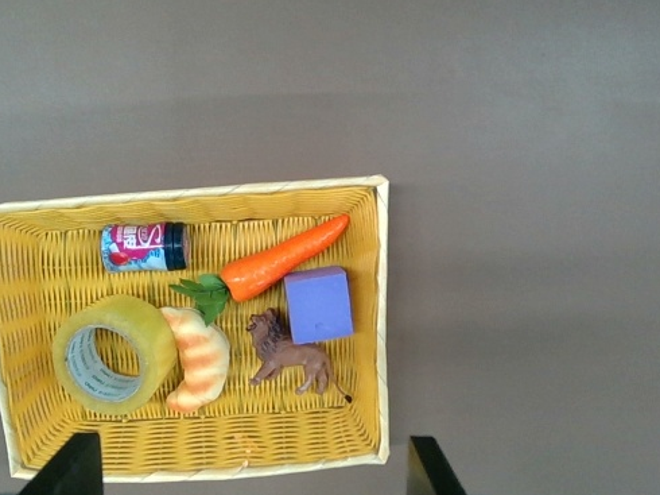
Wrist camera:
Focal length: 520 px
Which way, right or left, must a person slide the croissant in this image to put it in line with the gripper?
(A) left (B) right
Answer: B
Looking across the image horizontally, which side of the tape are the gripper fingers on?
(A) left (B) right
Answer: B
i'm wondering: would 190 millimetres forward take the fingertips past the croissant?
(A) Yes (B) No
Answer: B
